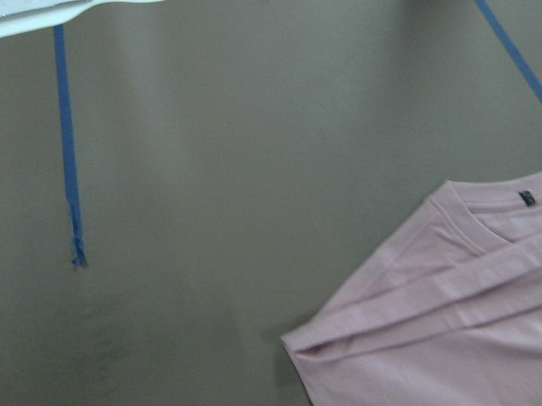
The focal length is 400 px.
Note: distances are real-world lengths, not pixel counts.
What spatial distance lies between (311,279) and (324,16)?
0.253 meters

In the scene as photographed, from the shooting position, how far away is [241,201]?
0.307m

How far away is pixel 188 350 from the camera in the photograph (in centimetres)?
26.6

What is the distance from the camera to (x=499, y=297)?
274mm

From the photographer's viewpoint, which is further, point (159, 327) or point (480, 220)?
point (480, 220)

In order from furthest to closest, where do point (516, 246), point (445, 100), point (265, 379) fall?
point (445, 100) → point (516, 246) → point (265, 379)

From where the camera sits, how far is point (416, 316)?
0.885 feet

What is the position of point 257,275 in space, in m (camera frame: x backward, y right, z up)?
(-0.284, -0.010, -0.052)

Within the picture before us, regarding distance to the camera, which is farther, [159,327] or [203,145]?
[203,145]

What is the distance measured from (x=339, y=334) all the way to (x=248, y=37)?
0.273 metres

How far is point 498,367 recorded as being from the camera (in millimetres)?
256

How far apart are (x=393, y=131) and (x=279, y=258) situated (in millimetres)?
143

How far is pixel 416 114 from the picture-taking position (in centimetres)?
33.3

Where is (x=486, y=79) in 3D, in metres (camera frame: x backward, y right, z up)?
(-0.345, 0.187, 0.107)

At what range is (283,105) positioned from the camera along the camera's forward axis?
0.341m

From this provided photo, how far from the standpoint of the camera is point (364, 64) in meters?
0.356

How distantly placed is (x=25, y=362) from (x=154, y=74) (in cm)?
24.8

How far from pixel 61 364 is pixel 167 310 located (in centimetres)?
7.7

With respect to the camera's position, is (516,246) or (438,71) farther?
(438,71)

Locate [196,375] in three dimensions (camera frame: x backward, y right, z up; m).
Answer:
(-0.259, -0.049, -0.113)

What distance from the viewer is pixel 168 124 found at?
0.336 meters

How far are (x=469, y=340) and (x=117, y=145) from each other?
0.991ft

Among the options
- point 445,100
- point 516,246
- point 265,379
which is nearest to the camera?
point 265,379
